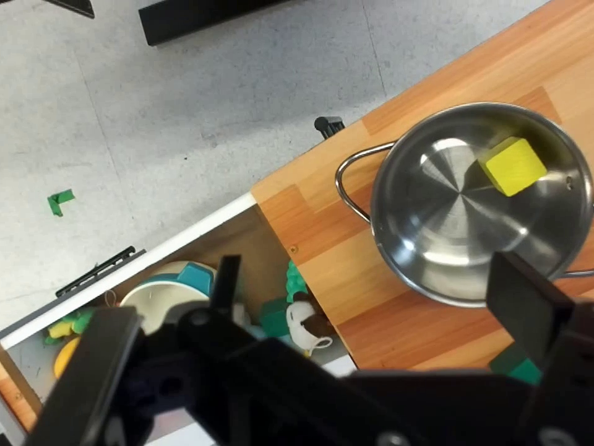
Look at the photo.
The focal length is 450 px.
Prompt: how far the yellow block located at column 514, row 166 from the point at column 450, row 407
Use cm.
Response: 26.9 cm

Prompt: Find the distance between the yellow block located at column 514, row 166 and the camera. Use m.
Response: 0.314 m

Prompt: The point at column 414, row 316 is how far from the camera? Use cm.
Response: 38.9 cm

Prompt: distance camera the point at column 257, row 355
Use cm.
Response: 9.1 cm

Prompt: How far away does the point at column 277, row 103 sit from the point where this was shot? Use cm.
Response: 94.7 cm

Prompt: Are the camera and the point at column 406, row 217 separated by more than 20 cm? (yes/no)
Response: Yes

